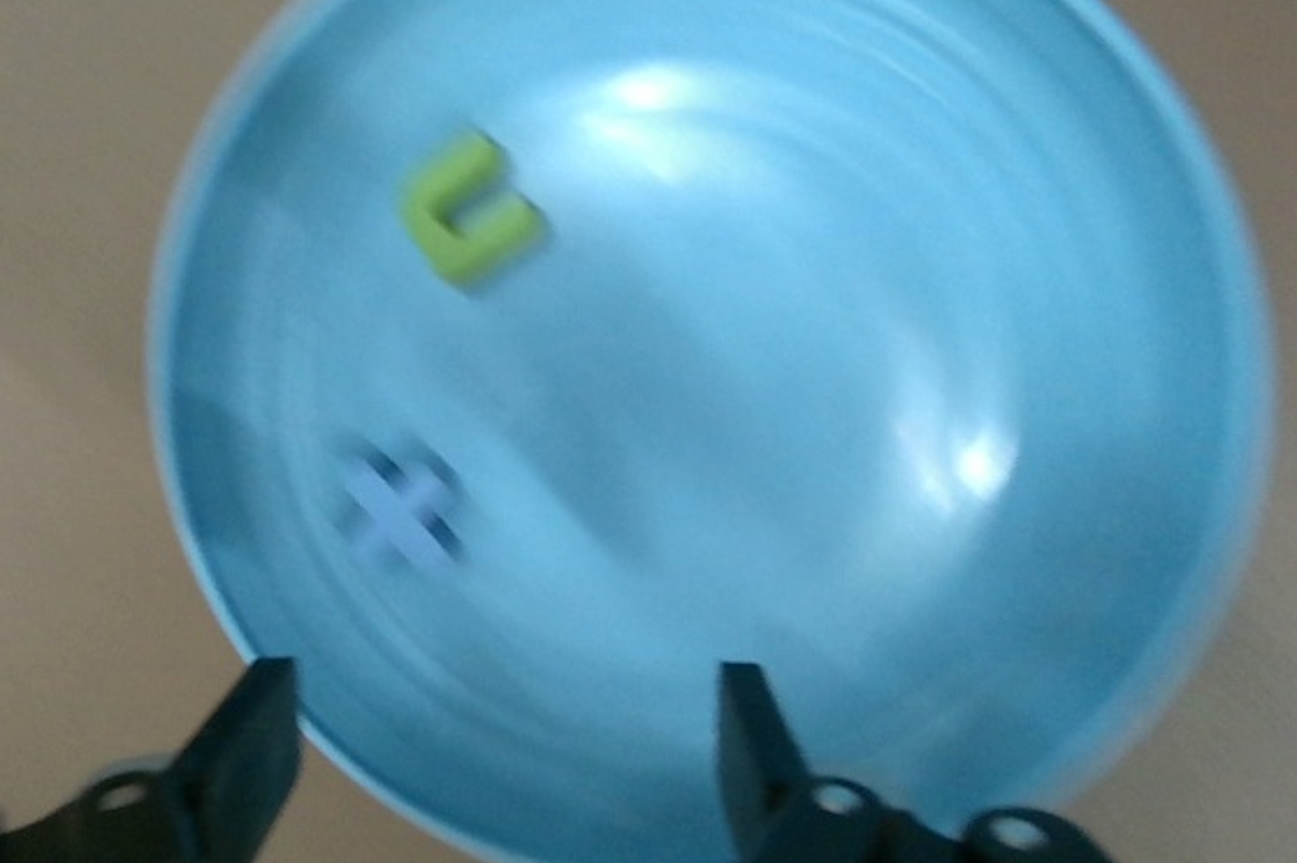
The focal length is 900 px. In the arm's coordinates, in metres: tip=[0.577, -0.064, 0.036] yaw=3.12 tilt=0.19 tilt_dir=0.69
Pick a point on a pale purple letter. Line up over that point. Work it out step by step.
Pale purple letter: pixel (402, 504)
Spot straight below the gripper: (539, 631)
Offset right in the picture ≈ -0.030 m
Offset up in the picture ≈ 0.029 m
Picture right, in the arm's axes = (cos(yaw), sin(yaw)) = (cos(3.12), sin(3.12)) = (-1.000, 0.022)
Picture up, in the arm's axes = (-sin(yaw), cos(yaw)) = (-0.022, -1.000)
Move = offset right × picture right + offset up × picture up = -0.030 × (-1.000, 0.022) + 0.029 × (-0.022, -1.000) = (0.029, -0.030) m
New position = tip + move = (0.577, -0.064) + (0.029, -0.030) = (0.606, -0.094) m
Length of the move = √(0.029² + (-0.030)²) = 0.042 m
Lined up already (within 0.02 m)? 0.042 ≥ 0.02, so no
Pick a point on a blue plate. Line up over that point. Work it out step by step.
Blue plate: pixel (857, 284)
Spot straight below the gripper: (539, 631)
Offset right in the picture ≈ 0.064 m
Offset up in the picture ≈ 0.076 m
Picture right, in the arm's axes = (cos(yaw), sin(yaw)) = (cos(3.12), sin(3.12)) = (-1.000, 0.022)
Picture up, in the arm's axes = (-sin(yaw), cos(yaw)) = (-0.022, -1.000)
Move = offset right × picture right + offset up × picture up = 0.064 × (-1.000, 0.022) + 0.076 × (-0.022, -1.000) = (-0.066, -0.075) m
New position = tip + move = (0.577, -0.064) + (-0.066, -0.075) = (0.511, -0.139) m
Length of the move = √((-0.066)² + (-0.075)²) = 0.100 m
Lined up already (within 0.02 m)? 0.100 ≥ 0.02, so no
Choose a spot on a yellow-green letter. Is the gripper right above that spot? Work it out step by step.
Yellow-green letter: pixel (435, 226)
Spot straight below the gripper: (539, 631)
Offset right in the picture ≈ -0.017 m
Offset up in the picture ≈ 0.089 m
Picture right, in the arm's axes = (cos(yaw), sin(yaw)) = (cos(3.12), sin(3.12)) = (-1.000, 0.022)
Picture up, in the arm's axes = (-sin(yaw), cos(yaw)) = (-0.022, -1.000)
Move = offset right × picture right + offset up × picture up = -0.017 × (-1.000, 0.022) + 0.089 × (-0.022, -1.000) = (0.015, -0.089) m
New position = tip + move = (0.577, -0.064) + (0.015, -0.089) = (0.592, -0.153) m
Length of the move = √(0.015² + (-0.089)²) = 0.090 m
Lined up (within 0.02 m)? 0.090 ≥ 0.02, so no
